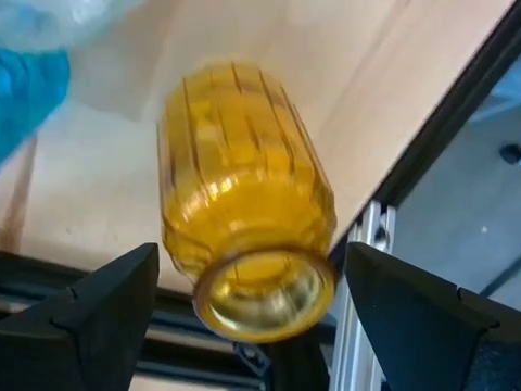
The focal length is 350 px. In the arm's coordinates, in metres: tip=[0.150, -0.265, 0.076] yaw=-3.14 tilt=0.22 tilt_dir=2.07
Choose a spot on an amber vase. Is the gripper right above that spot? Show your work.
Amber vase: pixel (244, 244)
Spot straight below the gripper: (257, 259)
Gap right in the picture ≈ -0.006 m
Gap up in the picture ≈ 0.018 m
Picture right, in the arm's axes = (cos(yaw), sin(yaw)) = (cos(-3.14), sin(-3.14)) = (-1.000, -0.002)
Picture up, in the arm's axes = (-sin(yaw), cos(yaw)) = (0.002, -1.000)
Move = gap right · picture right + gap up · picture up = -0.006 · (-1.000, -0.002) + 0.018 · (0.002, -1.000) = (0.006, -0.018) m
New position = tip + move = (0.150, -0.265) + (0.006, -0.018) = (0.156, -0.283) m
Length of the move = √(0.006² + (-0.018)²) = 0.019 m
Lined up (within 0.02 m)? 0.019 < 0.02, so yes
